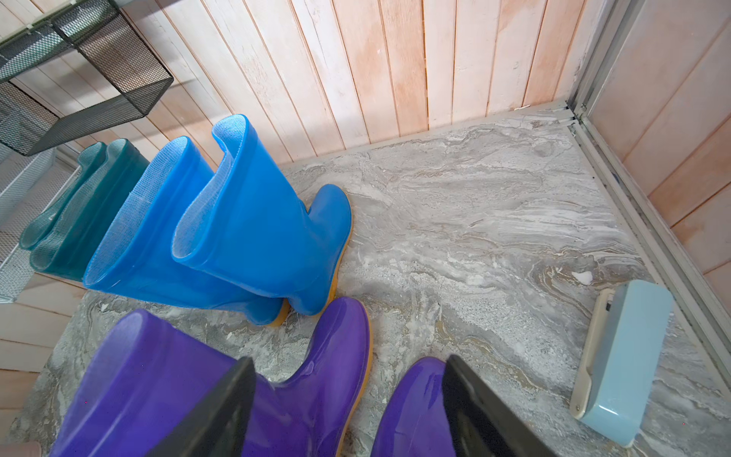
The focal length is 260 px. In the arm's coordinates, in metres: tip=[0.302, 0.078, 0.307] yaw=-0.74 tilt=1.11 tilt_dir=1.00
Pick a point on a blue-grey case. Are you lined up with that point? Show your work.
Blue-grey case: pixel (621, 364)
Where the gripper would land if lowered vertically: (422, 404)
Offset right in the image ≈ 0.194 m
Offset up in the image ≈ 0.029 m
Image right, in the arm's axes = (cos(yaw), sin(yaw)) = (cos(-0.74), sin(-0.74)) = (0.738, -0.674)
Image up, in the arm's axes = (-sin(yaw), cos(yaw)) = (0.674, 0.738)
Move = offset right · image right + offset up · image up = 0.194 · (0.738, -0.674) + 0.029 · (0.674, 0.738) = (0.163, -0.109) m
New position = tip + move = (0.302, 0.078) + (0.163, -0.109) = (0.465, -0.031) m
Distance to move = √(0.163² + (-0.109)²) = 0.196 m
Lined up (within 0.02 m)? 0.196 ≥ 0.02, so no
